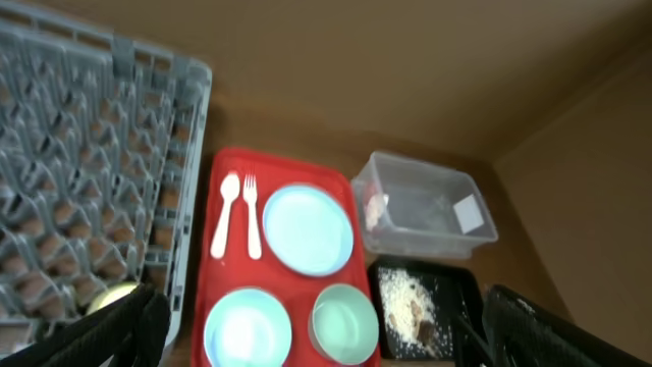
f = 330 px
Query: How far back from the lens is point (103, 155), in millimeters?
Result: approx. 504mm
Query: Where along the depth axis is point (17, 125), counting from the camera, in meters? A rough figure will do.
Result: approx. 0.46m
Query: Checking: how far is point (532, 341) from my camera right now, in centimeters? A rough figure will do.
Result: approx. 7cm
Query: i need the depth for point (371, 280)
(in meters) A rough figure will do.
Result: approx. 0.63m
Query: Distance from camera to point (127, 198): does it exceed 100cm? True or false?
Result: false
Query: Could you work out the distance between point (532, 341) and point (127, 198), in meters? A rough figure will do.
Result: approx. 0.55m
